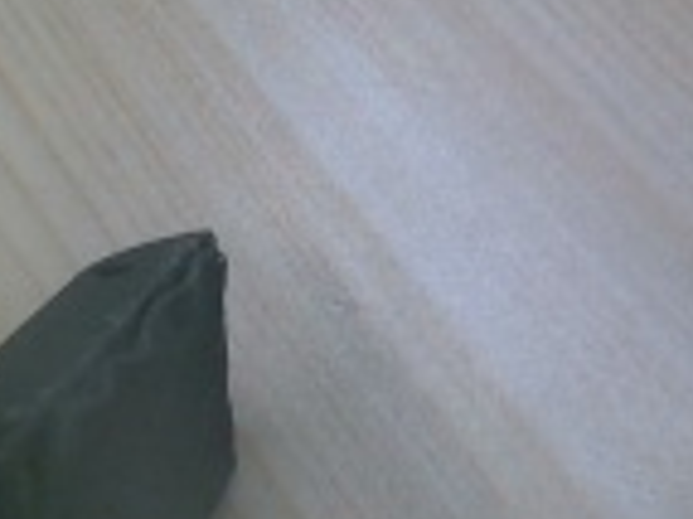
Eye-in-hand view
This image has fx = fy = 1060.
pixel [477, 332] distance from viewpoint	0.111 m.
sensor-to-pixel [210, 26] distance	0.135 m.
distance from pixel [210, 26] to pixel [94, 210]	0.028 m.
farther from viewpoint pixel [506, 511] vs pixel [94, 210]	Pixel [94, 210].
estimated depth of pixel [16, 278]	0.122 m.
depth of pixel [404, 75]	0.128 m.
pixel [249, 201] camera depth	0.123 m.
